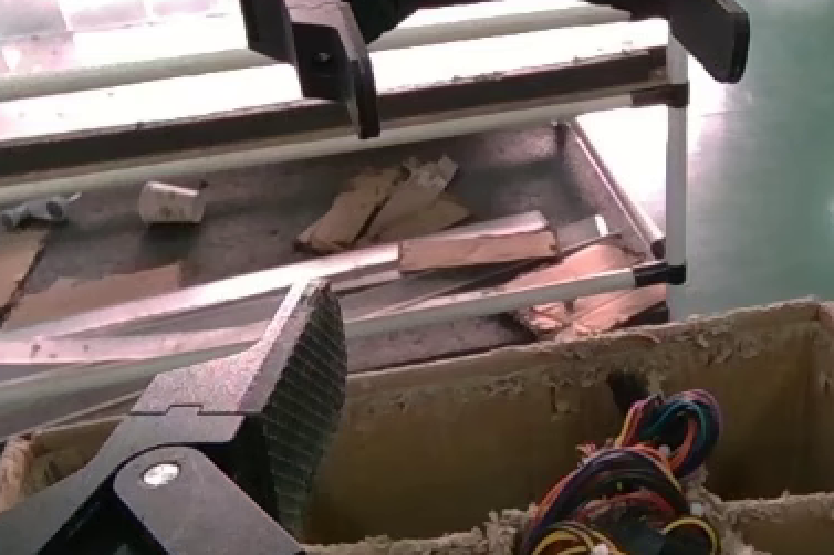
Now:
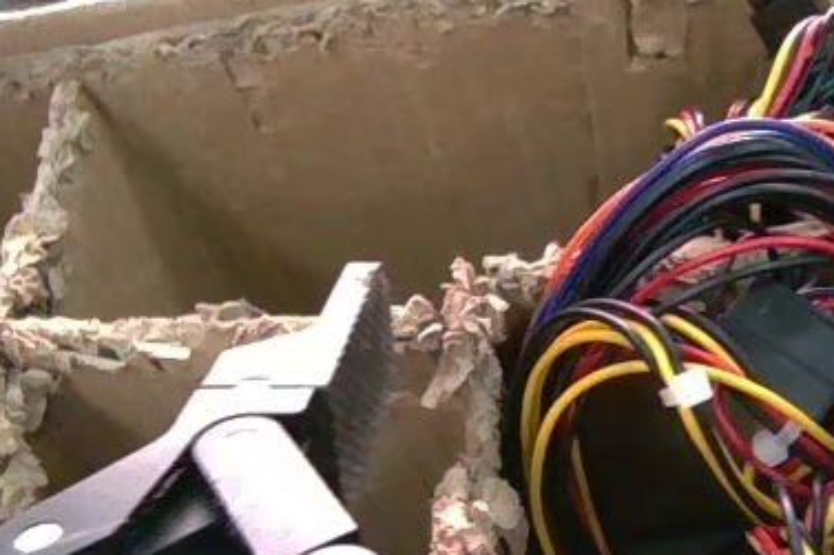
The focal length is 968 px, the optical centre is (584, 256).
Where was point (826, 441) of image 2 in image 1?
out of view
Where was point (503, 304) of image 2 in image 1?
[514, 530]
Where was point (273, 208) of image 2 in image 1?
[357, 495]
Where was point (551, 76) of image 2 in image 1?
[514, 423]
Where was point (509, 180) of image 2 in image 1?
[488, 477]
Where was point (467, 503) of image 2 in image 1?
out of view
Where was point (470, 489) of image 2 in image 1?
out of view
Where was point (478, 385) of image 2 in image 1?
out of view
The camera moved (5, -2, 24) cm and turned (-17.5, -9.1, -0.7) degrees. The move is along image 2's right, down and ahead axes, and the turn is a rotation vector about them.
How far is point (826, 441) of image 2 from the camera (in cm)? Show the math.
Match in image 1: out of view, so can't triangulate
Depth ~ 15.3 cm
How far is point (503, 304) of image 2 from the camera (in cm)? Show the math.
Match in image 1: (514, 530)
Lens distortion: small
Corrected for the turn = (514, 530) rotated by (17.5, 9.1, 0.7) degrees = (668, 227)
Parallax in x = 668 - 503 = 165 px
Pixels from centre = 668 - 584 = 84 px
Depth = (focal length * move right - pixels from centre * move ahead) / parallax = (968 * 5 - 84 * 24) / 165 = (4840 - 2016) / 165 = 2824 / 165 = 17.1 cm
